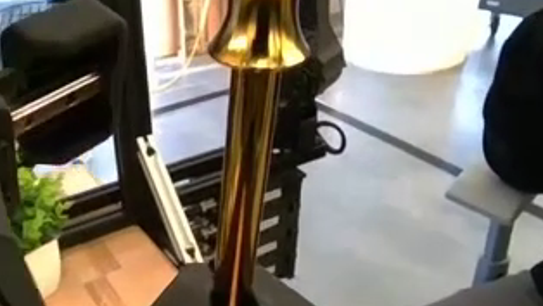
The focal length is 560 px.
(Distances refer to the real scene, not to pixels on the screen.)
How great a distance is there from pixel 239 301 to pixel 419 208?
87.42 inches

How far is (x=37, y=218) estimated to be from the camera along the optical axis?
48.1 centimetres

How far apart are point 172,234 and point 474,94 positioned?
2895 millimetres

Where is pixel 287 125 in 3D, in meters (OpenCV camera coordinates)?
(0.018, -0.036, 0.768)

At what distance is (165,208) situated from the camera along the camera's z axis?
0.595 metres

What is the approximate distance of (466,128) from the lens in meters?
2.835

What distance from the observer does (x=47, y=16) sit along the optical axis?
0.634 ft

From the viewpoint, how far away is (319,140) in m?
0.798

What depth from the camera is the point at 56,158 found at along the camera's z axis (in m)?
0.209

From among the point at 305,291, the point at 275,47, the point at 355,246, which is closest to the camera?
the point at 275,47

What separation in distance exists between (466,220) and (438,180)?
0.877ft

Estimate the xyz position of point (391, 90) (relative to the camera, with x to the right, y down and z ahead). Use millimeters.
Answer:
(628, -331, 3226)

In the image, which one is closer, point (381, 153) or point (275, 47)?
point (275, 47)

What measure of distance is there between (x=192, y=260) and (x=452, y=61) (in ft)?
10.497

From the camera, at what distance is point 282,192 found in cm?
76.8

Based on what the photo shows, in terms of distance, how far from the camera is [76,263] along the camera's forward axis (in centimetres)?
58.1

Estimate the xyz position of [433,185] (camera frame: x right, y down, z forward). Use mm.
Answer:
(628, 136, 2379)

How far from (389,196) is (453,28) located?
4.925 feet

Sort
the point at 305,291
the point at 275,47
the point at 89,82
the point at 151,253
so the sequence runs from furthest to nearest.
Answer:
the point at 305,291, the point at 151,253, the point at 89,82, the point at 275,47

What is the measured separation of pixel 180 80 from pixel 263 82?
3.359m

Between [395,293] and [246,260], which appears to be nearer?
[246,260]

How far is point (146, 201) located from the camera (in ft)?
2.071

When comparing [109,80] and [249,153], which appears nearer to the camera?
[249,153]
